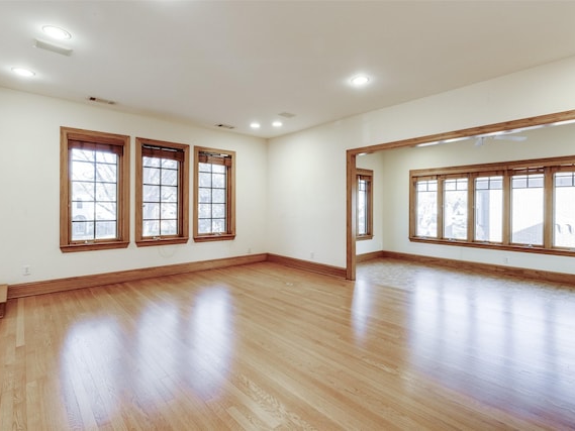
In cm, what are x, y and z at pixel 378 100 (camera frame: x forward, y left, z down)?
(455, -135, -172)

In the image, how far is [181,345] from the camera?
9.28ft

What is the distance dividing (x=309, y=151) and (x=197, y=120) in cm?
223

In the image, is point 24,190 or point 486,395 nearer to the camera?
point 486,395

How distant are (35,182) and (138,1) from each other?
338cm

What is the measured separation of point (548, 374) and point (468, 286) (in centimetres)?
296

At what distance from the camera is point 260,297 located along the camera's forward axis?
14.4ft

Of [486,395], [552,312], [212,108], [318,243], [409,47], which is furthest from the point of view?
[318,243]

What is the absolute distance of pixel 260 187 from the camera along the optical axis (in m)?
7.08

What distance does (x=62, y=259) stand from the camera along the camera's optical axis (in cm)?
457

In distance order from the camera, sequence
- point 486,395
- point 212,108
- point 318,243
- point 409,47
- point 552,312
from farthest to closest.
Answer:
point 318,243, point 212,108, point 552,312, point 409,47, point 486,395

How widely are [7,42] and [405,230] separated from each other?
7.68 m

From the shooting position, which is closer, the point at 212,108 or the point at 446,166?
the point at 212,108

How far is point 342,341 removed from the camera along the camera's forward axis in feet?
9.62

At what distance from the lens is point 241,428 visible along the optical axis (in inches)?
69.2

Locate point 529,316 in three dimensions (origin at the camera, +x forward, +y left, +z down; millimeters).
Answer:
(3670, -2891, 1210)

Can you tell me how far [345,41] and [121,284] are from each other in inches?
189

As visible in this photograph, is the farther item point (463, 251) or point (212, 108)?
point (463, 251)

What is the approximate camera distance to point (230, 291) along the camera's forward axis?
15.3ft

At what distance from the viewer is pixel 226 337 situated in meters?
3.01

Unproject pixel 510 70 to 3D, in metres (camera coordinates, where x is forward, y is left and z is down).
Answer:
(3.52, -2.57, -1.67)

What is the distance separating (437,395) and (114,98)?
519 centimetres

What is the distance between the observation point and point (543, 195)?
577 centimetres
